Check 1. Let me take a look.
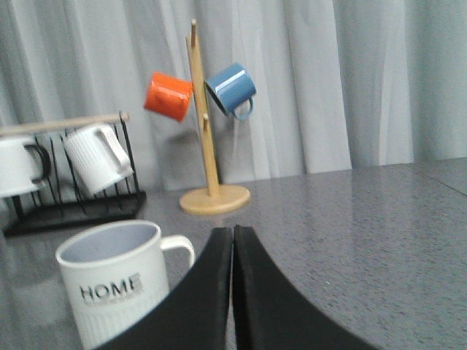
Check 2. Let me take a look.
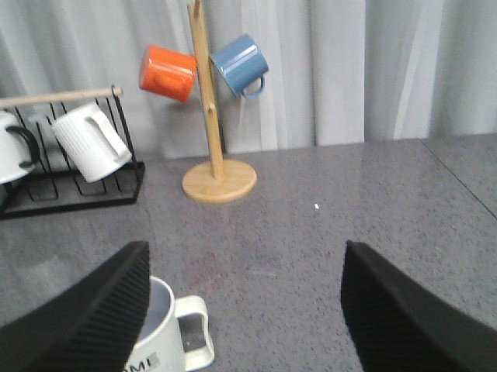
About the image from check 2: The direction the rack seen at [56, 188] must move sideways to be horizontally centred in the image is right.
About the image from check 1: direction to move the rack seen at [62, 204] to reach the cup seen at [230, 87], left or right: right
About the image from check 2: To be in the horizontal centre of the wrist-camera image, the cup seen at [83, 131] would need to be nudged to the right.
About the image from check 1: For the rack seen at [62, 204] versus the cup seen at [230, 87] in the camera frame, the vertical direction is down.
